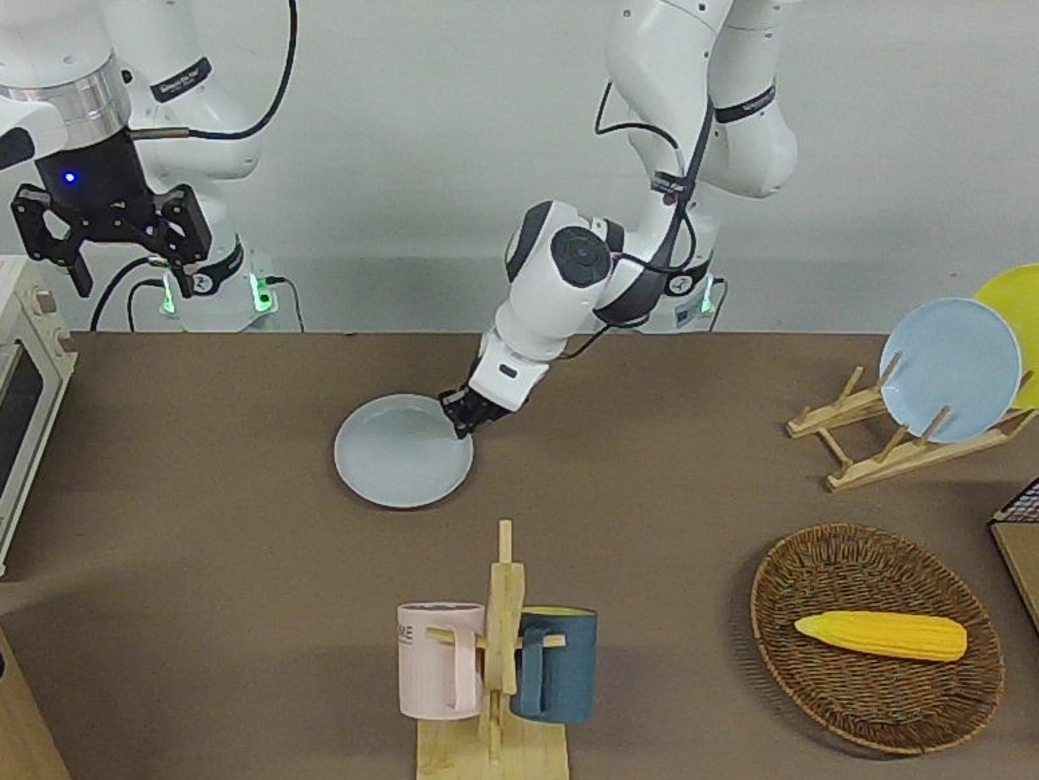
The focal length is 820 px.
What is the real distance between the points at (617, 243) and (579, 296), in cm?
12.2
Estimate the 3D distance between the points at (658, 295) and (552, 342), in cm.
14.3
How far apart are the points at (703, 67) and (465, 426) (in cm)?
49.6
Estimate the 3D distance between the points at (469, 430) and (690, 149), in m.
0.438
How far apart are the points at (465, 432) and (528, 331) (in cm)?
24.7
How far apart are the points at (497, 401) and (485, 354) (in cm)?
5.6
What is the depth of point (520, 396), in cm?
92.7
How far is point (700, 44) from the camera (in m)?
0.836
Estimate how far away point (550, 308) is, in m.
0.860
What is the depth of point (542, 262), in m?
0.845
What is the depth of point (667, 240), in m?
0.924
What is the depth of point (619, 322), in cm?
96.7
